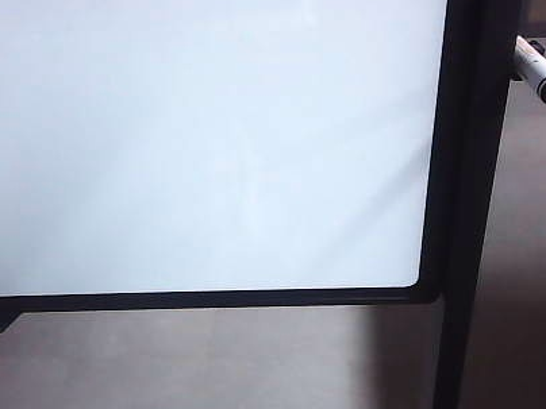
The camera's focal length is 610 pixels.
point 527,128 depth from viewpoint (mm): 2300
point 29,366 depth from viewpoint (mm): 1368
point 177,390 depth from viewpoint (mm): 1293
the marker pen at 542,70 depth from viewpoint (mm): 358
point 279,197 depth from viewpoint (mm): 422
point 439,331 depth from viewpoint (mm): 466
